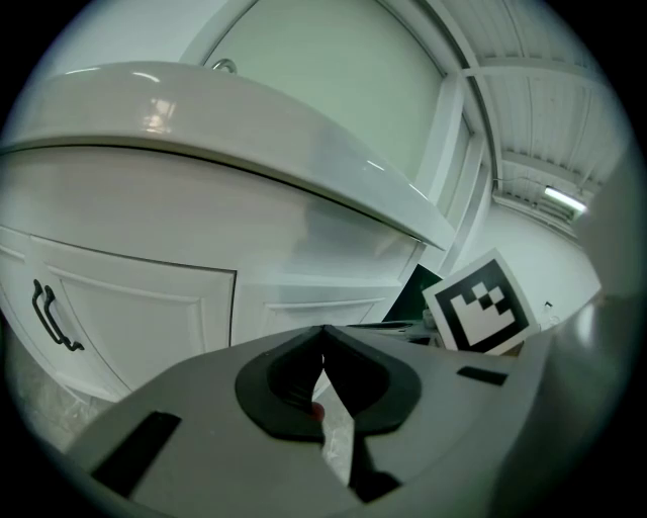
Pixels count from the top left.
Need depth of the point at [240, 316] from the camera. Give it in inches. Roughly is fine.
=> 6
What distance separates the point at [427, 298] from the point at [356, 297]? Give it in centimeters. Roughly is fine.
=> 14
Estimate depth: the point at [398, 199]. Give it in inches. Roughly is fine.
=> 5
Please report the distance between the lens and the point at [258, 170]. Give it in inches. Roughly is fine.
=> 4
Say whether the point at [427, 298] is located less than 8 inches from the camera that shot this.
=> yes
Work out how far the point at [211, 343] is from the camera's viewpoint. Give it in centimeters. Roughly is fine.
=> 16
